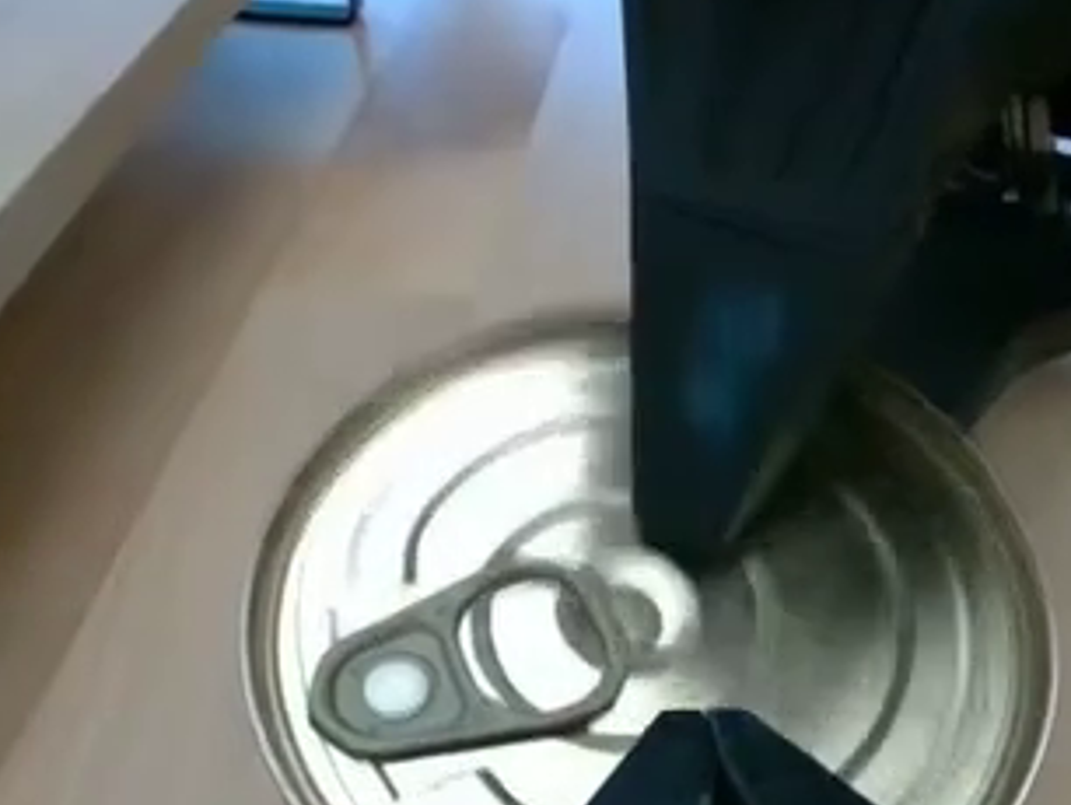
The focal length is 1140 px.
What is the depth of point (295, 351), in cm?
20.5
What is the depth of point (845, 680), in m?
0.120
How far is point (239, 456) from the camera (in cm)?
18.7
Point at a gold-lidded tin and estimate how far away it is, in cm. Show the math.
Location: (873, 631)
Opposite edges: (248, 663), (1028, 556)
Size in pixels = sqrt((1028 - 248)^2 + (663 - 556)^2) = 787 px
Actual size ≈ 8.6 cm
Distance from the camera = focal length * actual size / size in pixels = 1140 * 8.6 / 787 = 12.5 cm
